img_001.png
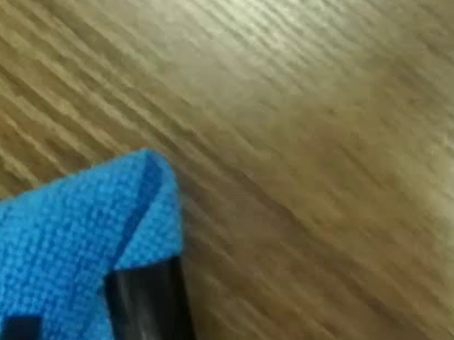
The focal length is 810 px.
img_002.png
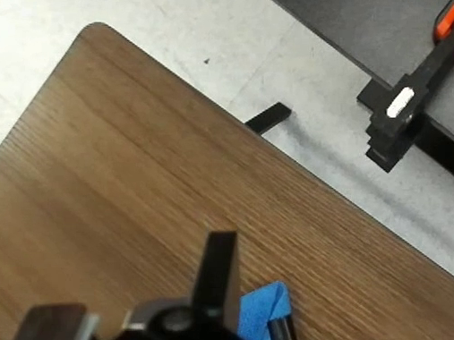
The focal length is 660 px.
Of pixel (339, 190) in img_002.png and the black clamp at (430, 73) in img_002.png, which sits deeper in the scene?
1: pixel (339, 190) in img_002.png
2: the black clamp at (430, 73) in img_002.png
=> 1
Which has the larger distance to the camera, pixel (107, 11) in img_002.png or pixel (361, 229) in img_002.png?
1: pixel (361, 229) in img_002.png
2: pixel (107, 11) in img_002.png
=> 2
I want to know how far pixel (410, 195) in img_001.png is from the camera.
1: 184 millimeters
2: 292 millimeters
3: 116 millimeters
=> 1
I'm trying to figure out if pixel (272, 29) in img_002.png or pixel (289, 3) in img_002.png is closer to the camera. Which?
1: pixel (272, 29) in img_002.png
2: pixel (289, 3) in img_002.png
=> 2
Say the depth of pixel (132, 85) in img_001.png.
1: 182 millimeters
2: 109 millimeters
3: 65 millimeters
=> 1
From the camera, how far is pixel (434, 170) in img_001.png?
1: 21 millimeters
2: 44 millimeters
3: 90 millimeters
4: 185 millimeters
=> 4
